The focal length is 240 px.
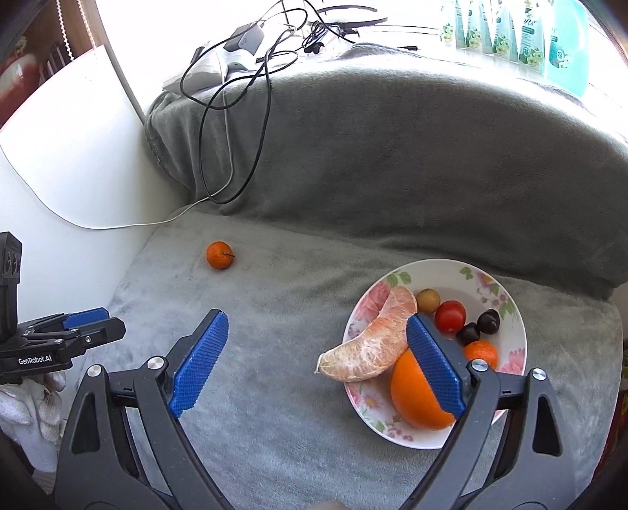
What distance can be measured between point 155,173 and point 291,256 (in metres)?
0.332

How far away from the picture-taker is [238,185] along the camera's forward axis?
36.2 cm

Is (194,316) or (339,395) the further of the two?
(194,316)

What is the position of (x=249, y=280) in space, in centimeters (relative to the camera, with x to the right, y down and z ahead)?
(-8.1, 4.1, 29.1)

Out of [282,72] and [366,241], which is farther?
[366,241]

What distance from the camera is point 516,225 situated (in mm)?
186

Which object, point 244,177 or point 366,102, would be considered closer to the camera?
point 366,102

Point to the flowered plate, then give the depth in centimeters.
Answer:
[411,435], 13.7 centimeters

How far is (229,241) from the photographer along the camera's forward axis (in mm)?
338

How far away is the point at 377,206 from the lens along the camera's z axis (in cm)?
27.1

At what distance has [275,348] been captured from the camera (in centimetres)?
23.4

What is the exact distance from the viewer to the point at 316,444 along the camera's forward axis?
0.545 ft

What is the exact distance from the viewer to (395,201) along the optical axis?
0.822ft

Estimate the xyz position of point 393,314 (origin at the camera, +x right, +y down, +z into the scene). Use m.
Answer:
(0.066, 0.057, 0.192)

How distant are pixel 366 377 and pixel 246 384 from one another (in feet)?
0.426

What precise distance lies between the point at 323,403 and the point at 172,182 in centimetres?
47.3

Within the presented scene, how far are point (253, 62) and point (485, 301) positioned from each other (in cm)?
43.2

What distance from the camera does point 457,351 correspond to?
72 millimetres
